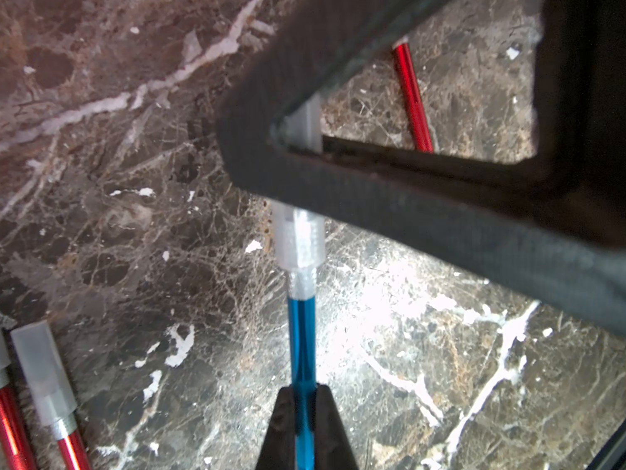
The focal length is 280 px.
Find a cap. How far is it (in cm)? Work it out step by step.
Pixel: (43, 370)
Edges: (28, 325), (60, 419)
Span in pixels = sqrt((60 - 28)**2 + (419 - 325)**2) = 99 px
Real span ~ 4.1 cm
Distance from the camera = focal length * real span / span in pixels = 280 * 4.1 / 99 = 11.6 cm
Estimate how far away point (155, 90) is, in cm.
12.8
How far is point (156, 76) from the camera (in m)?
0.128
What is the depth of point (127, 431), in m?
0.137
